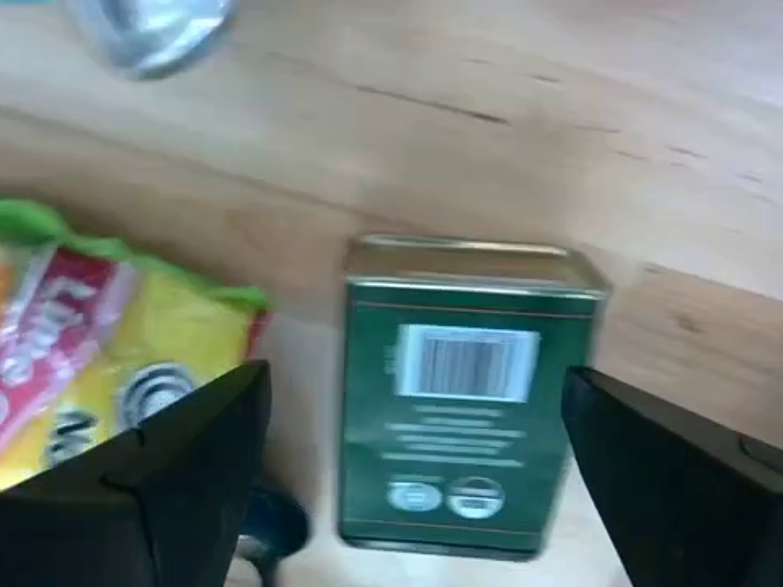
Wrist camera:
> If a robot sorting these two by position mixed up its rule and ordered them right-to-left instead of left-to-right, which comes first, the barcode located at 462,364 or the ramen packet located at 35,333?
the barcode
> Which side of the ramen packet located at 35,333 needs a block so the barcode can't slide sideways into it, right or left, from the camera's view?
right
